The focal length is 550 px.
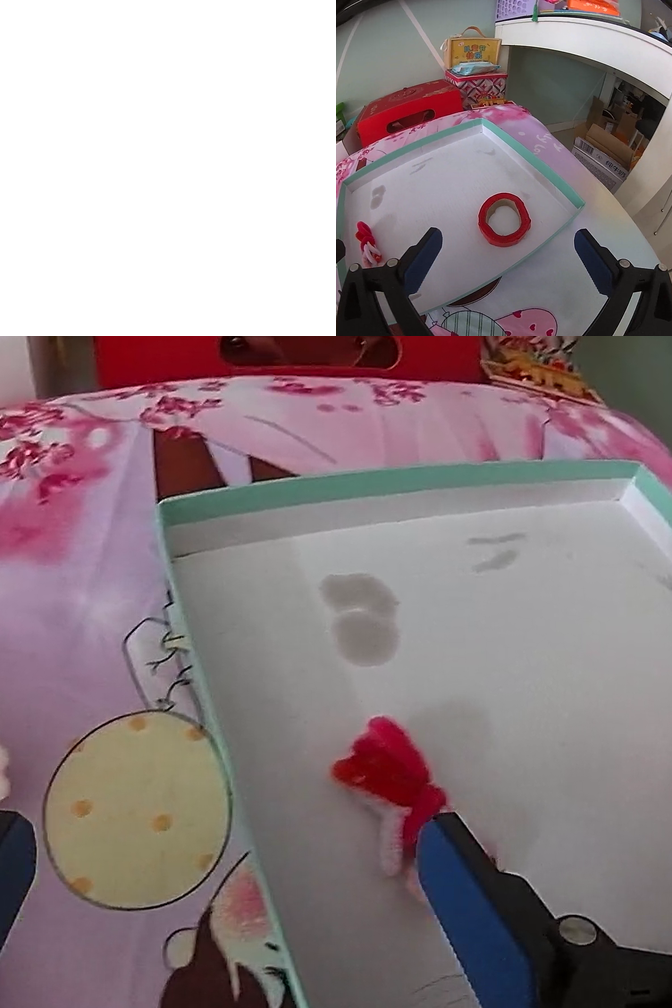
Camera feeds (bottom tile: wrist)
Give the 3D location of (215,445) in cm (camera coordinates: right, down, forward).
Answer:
(-5.8, -11.6, 25.9)

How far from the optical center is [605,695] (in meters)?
0.221

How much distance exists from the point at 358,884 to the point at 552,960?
9.7 cm

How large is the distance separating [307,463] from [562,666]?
156mm

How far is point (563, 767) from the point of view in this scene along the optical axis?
0.198 metres

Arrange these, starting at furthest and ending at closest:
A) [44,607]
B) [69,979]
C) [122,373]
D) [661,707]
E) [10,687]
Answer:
1. [122,373]
2. [661,707]
3. [44,607]
4. [10,687]
5. [69,979]

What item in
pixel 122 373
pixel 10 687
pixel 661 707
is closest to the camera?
pixel 10 687

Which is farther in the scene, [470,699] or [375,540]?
[375,540]

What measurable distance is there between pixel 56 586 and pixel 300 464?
13.4cm

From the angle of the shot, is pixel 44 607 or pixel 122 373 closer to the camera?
pixel 44 607

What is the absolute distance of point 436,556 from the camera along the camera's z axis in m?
0.243

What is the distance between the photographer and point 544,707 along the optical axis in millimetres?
211

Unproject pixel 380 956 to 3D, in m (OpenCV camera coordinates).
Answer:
(0.017, 0.085, 0.150)

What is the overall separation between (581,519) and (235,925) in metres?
0.274

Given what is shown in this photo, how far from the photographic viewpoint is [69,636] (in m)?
0.187

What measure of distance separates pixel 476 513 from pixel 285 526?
0.338 feet

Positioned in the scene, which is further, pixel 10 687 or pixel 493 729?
pixel 493 729

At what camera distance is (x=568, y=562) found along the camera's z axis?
263 mm

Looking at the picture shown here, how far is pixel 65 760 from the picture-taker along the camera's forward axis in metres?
0.162

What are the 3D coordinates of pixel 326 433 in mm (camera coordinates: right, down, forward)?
(-1, -129, 280)

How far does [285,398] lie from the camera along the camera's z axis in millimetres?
294

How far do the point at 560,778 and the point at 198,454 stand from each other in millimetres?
220

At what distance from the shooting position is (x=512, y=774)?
0.629 ft
